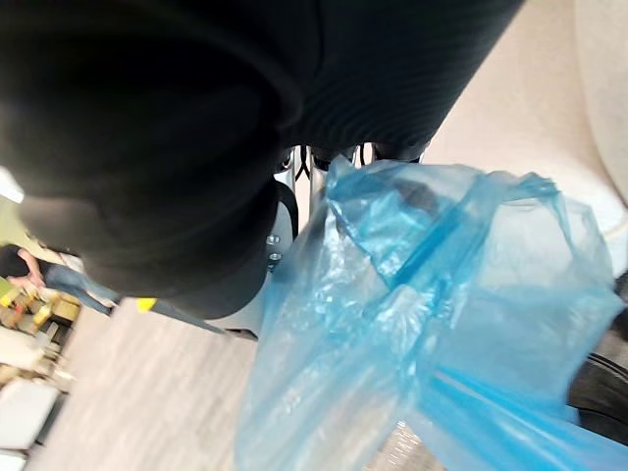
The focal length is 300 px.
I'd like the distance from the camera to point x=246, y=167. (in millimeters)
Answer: Its depth is about 57 mm.
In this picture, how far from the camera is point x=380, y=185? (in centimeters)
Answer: It's 10.9 cm away.
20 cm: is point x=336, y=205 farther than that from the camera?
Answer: no
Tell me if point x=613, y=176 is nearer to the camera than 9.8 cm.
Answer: no
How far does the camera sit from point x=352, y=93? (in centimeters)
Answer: Approximately 6.1 cm.
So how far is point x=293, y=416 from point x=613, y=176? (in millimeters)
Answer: Around 318 mm, point to point.
